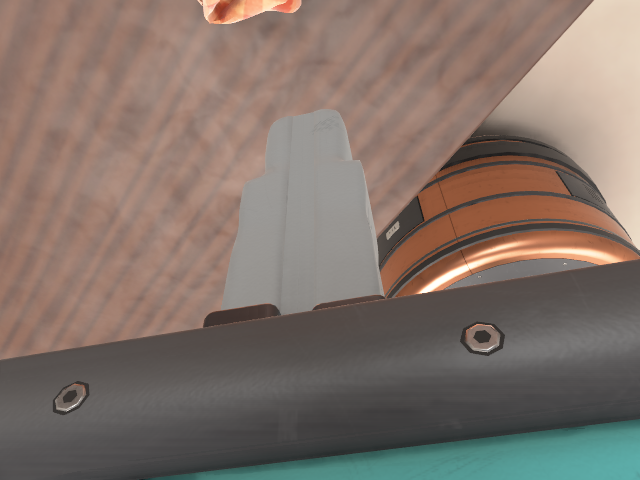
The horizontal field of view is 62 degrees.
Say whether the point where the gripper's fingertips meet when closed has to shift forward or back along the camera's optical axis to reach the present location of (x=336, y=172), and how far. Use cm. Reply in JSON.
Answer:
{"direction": "back", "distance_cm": 3.4}

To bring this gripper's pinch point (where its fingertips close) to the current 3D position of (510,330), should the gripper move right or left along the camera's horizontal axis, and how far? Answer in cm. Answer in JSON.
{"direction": "right", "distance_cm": 2.4}

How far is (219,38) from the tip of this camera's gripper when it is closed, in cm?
28.4

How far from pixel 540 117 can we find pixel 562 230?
420 millimetres

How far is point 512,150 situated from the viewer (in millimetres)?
1144

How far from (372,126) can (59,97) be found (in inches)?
9.98

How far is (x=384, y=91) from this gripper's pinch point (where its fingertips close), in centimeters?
29.3

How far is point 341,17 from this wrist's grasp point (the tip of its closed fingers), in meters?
0.273

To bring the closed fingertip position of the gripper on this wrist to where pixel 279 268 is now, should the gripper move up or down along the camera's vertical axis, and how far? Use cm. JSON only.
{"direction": "down", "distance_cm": 3.2}

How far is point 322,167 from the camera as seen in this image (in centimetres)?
11.8

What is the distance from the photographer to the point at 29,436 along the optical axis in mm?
63

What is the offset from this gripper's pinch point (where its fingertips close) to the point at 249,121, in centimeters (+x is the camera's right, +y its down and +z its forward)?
(-5.6, -7.1, 28.9)

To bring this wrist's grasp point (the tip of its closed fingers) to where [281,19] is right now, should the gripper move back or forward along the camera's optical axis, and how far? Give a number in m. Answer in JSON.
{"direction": "forward", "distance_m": 0.237}

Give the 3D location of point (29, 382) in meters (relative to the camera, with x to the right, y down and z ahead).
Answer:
(-0.038, 0.019, 0.070)

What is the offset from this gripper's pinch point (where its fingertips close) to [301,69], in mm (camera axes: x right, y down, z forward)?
(-12, -105, 261)

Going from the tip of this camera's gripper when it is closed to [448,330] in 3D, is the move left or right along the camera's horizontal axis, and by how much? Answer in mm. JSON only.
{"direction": "right", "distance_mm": 17}

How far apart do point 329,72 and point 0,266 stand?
0.387 metres

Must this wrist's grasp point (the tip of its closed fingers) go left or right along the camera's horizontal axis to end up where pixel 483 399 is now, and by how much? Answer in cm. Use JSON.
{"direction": "right", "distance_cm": 1.9}

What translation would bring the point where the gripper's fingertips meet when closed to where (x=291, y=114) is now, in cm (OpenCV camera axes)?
(-2.1, -7.6, 28.5)

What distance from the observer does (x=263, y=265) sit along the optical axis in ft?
0.318
